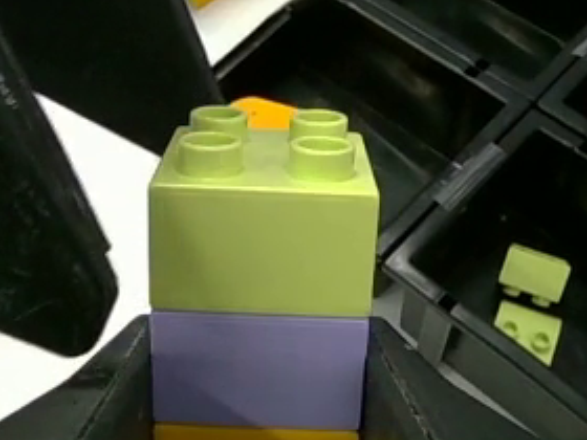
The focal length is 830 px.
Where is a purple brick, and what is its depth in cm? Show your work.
Position in the image: (279, 371)
Edges: (154, 366), (361, 374)
Size in pixels = sqrt((361 - 154)**2 + (374 - 366)**2) = 207 px
Physical size ~ 3.1 cm
Depth = focal length * physical size / size in pixels = 830 * 3.1 / 207 = 12.4 cm
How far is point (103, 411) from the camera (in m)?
0.099
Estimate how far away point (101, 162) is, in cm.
51.8
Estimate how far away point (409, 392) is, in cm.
10.3
